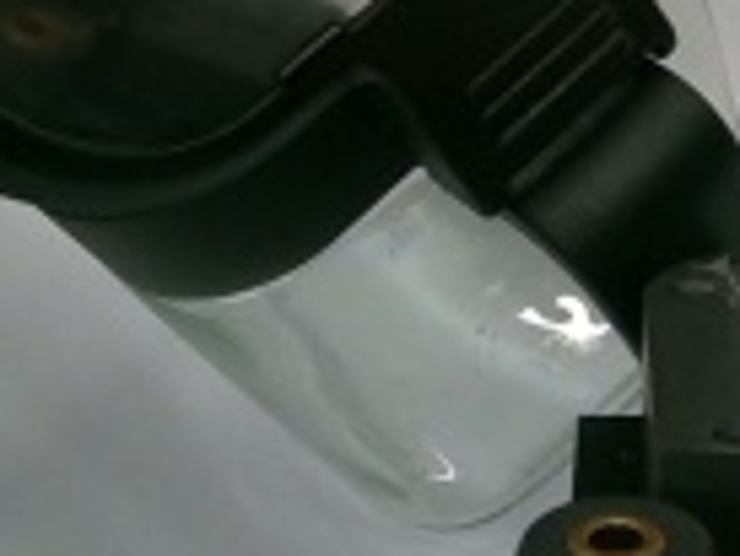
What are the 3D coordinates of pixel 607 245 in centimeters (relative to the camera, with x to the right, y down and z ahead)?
(1.9, -0.3, 9.4)

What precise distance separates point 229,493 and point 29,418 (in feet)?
0.15

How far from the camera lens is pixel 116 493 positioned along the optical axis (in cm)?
19.9

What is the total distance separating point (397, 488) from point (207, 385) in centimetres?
4.2

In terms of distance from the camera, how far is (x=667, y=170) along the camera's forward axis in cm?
9.3

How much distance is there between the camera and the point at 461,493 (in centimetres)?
17.0

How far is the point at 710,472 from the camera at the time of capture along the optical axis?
0.243ft

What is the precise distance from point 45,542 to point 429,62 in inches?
5.41

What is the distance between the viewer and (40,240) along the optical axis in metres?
0.24

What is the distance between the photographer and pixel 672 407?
7.9 cm

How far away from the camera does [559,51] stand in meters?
0.09

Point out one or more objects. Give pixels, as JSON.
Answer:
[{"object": "glass wall", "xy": [424, 375]}]

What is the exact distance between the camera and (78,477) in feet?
0.67

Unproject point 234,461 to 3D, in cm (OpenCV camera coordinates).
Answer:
(-2.0, 2.9, 19.2)
